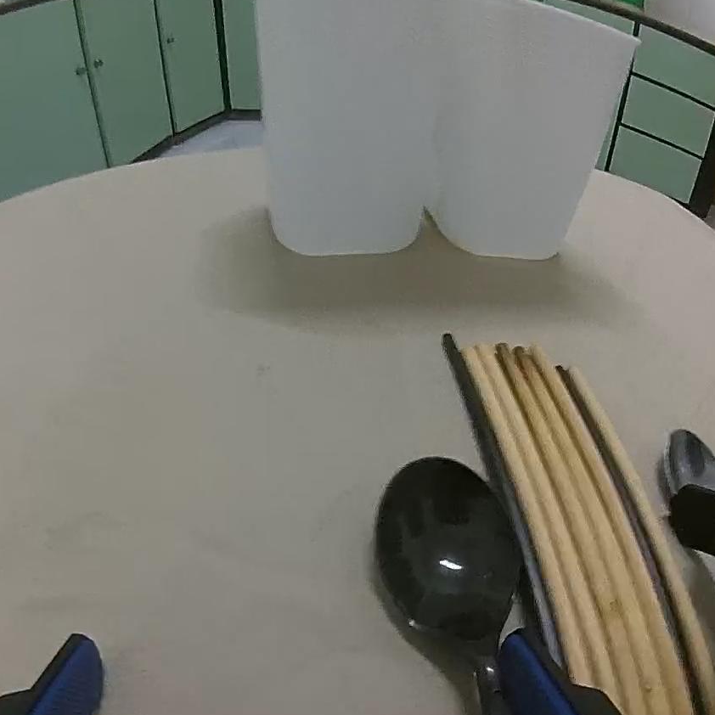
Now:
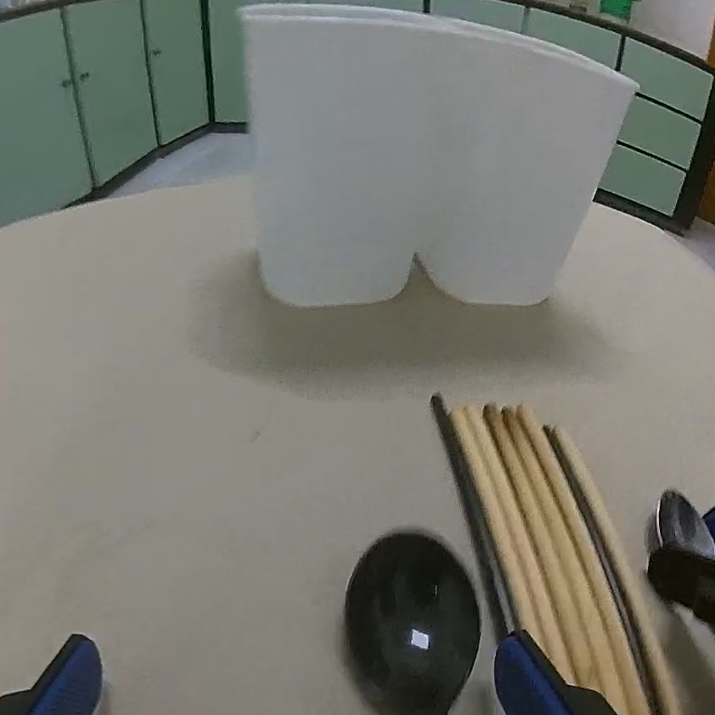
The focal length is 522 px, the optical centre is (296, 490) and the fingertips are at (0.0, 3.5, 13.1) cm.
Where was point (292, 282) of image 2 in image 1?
[302, 232]
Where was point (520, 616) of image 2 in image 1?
[540, 554]
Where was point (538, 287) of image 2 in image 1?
[548, 242]
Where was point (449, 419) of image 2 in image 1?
[461, 357]
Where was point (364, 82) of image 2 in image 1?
[366, 36]
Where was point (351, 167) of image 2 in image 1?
[356, 117]
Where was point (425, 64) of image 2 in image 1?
[426, 20]
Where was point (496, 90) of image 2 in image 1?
[494, 46]
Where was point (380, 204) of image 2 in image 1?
[386, 153]
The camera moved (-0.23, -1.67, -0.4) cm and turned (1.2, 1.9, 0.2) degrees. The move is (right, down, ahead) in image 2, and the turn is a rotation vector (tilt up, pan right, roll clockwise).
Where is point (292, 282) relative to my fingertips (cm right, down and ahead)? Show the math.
Same point in image 1: (302, 232)
Lens distortion: too large to triangulate
Estimated depth ≈ 20.3 cm
Right of the camera ≈ -0.2 cm
Down from the camera ≈ -8.6 cm
Offset = (right, down, depth) - fingertips = (-0.2, -8.6, 20.3) - (0.0, 3.5, 13.1) = (-0.2, -12.1, 7.2) cm
Between the fingers? no
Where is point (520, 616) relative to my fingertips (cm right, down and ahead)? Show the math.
Same point in image 1: (540, 554)
Lens distortion: too large to triangulate
Estimated depth ≈ 13.1 cm
Right of the camera ≈ 6.2 cm
Down from the camera ≈ 3.5 cm
Offset = (right, down, depth) - fingertips = (6.2, 3.5, 13.1) - (0.0, 3.5, 13.1) = (6.2, 0.0, 0.0) cm
Between the fingers? no
